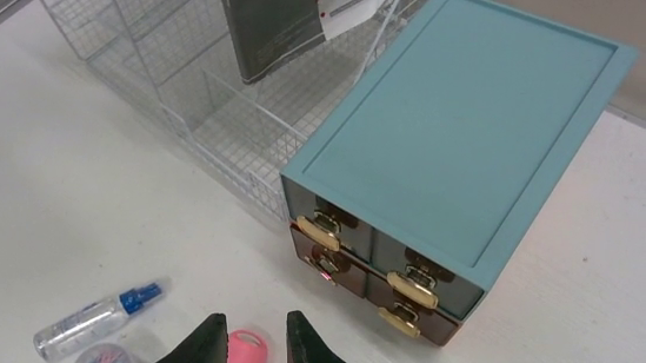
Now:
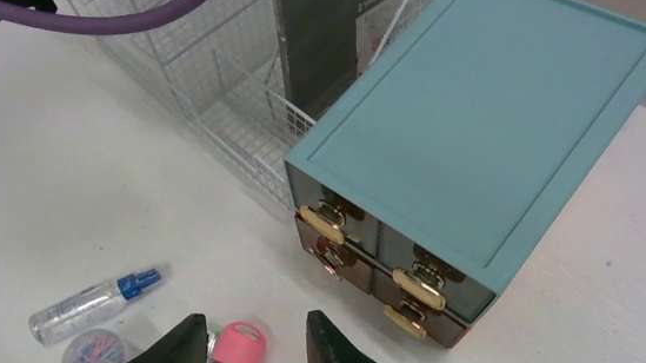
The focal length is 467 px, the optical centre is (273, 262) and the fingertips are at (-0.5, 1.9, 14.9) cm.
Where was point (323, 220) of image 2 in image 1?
[319, 229]
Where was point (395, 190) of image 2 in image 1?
[386, 198]
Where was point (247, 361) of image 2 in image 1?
out of view
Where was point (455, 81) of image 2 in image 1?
[436, 96]
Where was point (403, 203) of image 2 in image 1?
[393, 210]
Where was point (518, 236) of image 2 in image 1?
[501, 236]
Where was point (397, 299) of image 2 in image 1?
[390, 301]
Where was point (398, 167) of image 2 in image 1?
[387, 177]
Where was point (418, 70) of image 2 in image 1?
[400, 86]
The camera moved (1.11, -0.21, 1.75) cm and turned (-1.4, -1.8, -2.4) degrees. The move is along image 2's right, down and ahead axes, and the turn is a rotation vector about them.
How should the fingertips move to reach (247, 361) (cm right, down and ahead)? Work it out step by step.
In image 1: out of view, so can't triangulate
Depth ≈ 38.4 cm
Right of the camera = (x - centre x) × depth / focal length = (247 - 273) × 38.4 / 467 = -2.1 cm
Down from the camera = (y - centre y) × depth / focal length = (361 - 262) × 38.4 / 467 = 8.1 cm
Offset = (right, down, depth) - fingertips = (-2.1, 8.1, 38.4) - (-0.5, 1.9, 14.9) = (-1.6, 6.2, 23.5) cm
Between the fingers? no
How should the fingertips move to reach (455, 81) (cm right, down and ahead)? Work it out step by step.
In image 1: (436, 96)
Lens distortion: small
Without the rotation = (436, 96) rotated by (1.4, 1.8, 2.4) degrees = (461, 88)
Shift in y = 88 - 81 = 7 px, too small to triangulate
Depth ≈ 32.4 cm
Right of the camera ≈ 12.8 cm
Down from the camera ≈ -12.7 cm
Offset = (right, down, depth) - fingertips = (12.8, -12.7, 32.4) - (-0.5, 1.9, 14.9) = (13.3, -14.6, 17.5) cm
Between the fingers? no
